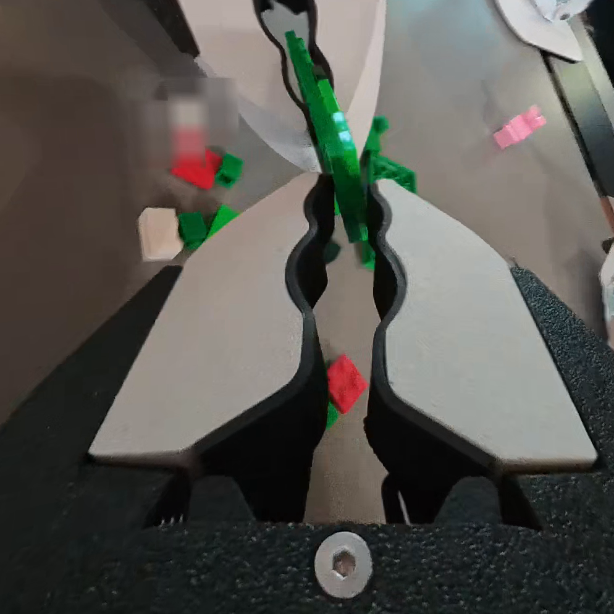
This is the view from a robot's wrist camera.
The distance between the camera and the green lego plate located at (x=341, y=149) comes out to 11 centimetres.
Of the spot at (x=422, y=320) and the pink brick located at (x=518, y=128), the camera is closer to the spot at (x=422, y=320).
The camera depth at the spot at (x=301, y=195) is 11 centimetres.
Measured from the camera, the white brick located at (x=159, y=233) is 17 centimetres away.
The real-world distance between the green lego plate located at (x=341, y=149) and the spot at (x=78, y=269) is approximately 10 centimetres.
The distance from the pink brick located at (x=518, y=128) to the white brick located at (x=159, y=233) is 28 centimetres.
